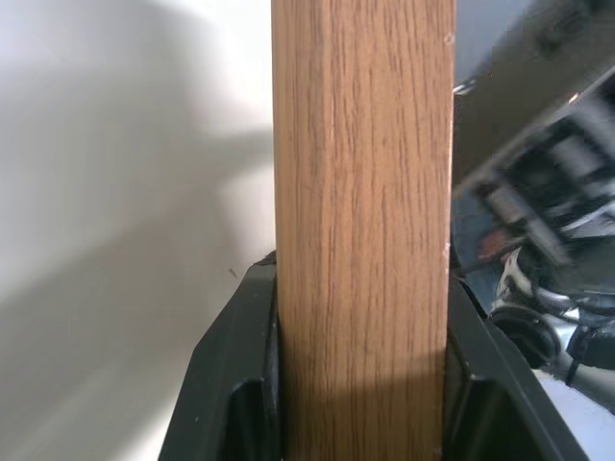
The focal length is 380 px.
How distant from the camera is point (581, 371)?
0.278 metres

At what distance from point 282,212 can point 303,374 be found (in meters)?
0.027

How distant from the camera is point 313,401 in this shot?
0.063 metres

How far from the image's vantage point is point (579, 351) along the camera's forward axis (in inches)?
10.65

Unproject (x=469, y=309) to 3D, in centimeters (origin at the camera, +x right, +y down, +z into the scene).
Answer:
(3.0, 1.5, 7.0)

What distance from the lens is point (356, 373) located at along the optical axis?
0.203ft

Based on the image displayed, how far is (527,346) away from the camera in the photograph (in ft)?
0.916

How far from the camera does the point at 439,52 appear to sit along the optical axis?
6.0 cm

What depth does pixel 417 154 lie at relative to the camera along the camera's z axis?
0.198 ft

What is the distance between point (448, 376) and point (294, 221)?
1.41 inches

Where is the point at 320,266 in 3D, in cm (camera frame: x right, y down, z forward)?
(0.2, 0.6, 6.1)

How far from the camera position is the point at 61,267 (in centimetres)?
12.1

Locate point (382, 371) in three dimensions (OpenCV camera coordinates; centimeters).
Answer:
(1.2, 2.3, 6.2)

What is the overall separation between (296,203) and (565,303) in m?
0.262

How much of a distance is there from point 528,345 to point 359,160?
0.285 meters

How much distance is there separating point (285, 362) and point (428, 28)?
60mm

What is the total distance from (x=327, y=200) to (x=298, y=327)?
2.2 centimetres

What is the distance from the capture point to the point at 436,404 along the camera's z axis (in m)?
0.062
